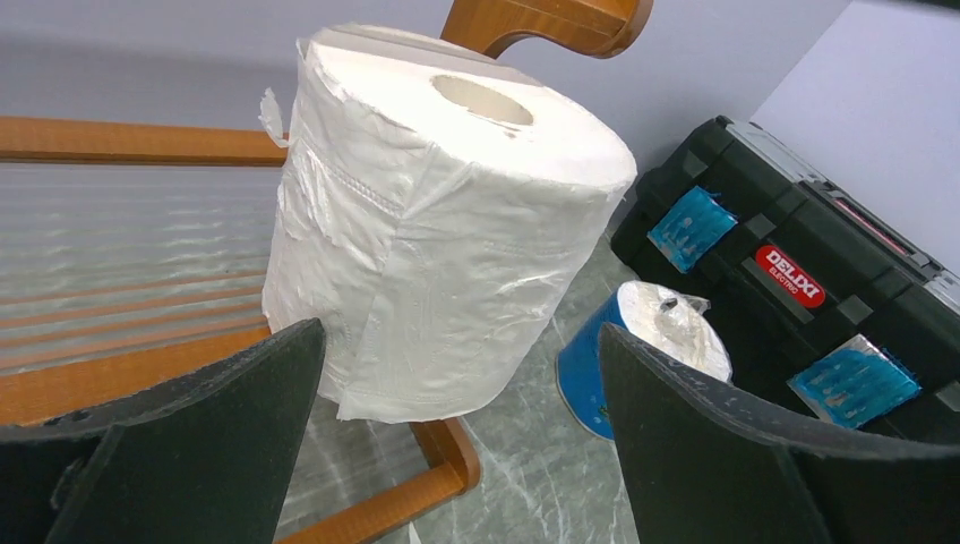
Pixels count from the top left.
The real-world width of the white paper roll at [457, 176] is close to 9.6cm.
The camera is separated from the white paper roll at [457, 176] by 11.5cm.
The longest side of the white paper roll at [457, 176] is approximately 13.6cm.
